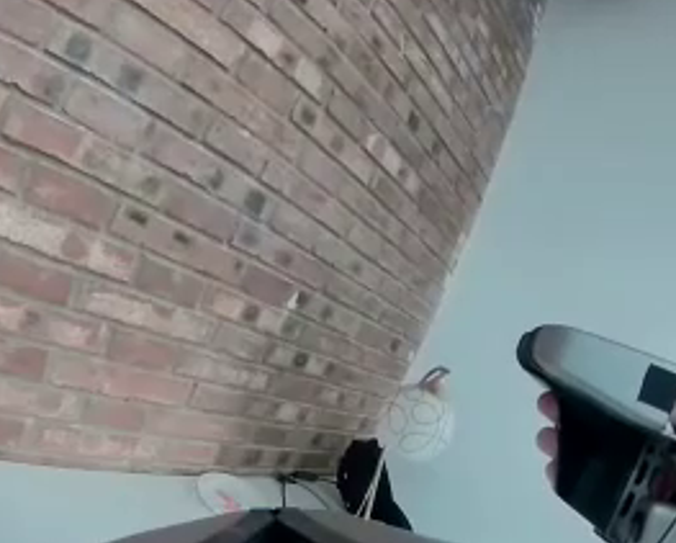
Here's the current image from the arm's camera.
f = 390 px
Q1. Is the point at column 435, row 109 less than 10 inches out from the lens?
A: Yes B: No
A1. B

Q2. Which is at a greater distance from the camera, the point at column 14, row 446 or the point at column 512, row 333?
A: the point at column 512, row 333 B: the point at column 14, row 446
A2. A

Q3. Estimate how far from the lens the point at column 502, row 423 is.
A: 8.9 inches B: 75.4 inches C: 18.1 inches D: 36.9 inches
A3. D

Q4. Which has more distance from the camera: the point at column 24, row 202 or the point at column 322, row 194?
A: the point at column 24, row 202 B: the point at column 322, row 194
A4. B

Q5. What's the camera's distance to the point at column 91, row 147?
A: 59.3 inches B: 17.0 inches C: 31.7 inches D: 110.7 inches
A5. B

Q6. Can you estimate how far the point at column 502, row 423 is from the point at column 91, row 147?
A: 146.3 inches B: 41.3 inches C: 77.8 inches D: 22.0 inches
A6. B

